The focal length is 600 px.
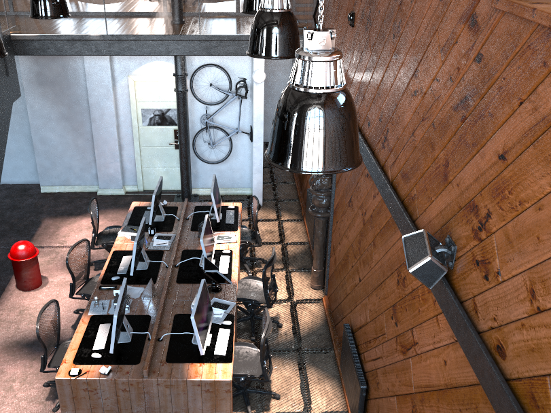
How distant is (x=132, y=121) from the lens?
1105 cm

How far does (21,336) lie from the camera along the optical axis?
7534mm

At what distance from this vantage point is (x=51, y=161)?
11.3 metres

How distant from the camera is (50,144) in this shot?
11.2m

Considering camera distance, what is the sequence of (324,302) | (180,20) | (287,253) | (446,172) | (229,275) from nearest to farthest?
(446,172)
(229,275)
(324,302)
(180,20)
(287,253)

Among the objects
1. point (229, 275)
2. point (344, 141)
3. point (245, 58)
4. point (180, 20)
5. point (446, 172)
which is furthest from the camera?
point (245, 58)

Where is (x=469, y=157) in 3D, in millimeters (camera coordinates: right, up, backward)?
(1053, 266, -3315)

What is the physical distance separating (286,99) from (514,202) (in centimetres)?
115

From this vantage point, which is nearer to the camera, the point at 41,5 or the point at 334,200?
the point at 41,5

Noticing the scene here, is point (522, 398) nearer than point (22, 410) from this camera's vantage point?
Yes

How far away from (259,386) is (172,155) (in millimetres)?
5767

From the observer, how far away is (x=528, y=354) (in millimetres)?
2646

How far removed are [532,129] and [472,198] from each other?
72cm

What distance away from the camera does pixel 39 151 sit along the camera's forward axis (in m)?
11.2

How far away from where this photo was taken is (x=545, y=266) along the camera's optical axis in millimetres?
2506

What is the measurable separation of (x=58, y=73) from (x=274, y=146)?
9.08m

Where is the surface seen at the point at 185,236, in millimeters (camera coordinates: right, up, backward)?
(-1287, -421, -8526)

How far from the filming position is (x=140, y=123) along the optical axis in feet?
36.5

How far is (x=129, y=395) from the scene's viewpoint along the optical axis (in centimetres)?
593

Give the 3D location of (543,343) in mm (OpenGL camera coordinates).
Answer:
(1111, -568, -2519)

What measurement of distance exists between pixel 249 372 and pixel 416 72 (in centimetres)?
365

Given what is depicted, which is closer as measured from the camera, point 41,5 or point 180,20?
point 41,5

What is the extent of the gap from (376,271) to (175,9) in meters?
5.40
